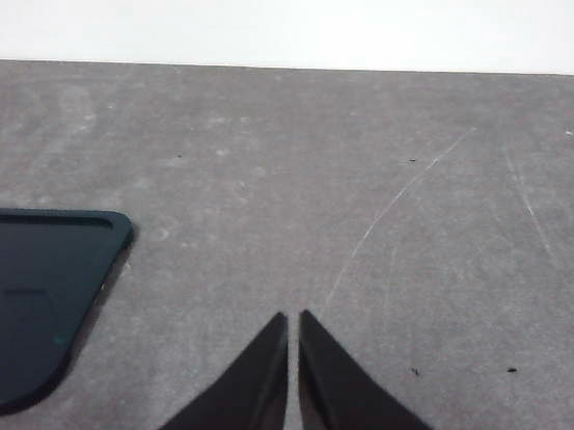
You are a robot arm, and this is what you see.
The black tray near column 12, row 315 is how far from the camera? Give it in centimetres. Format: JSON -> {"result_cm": 26.9}
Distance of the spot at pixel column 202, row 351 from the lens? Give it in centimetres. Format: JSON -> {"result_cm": 25.7}
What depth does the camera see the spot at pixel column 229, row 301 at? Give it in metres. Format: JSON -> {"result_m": 0.289}
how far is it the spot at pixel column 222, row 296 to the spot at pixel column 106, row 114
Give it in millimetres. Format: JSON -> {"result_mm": 326}
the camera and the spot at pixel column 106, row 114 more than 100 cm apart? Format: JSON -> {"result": false}
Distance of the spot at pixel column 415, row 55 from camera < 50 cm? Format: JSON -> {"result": false}
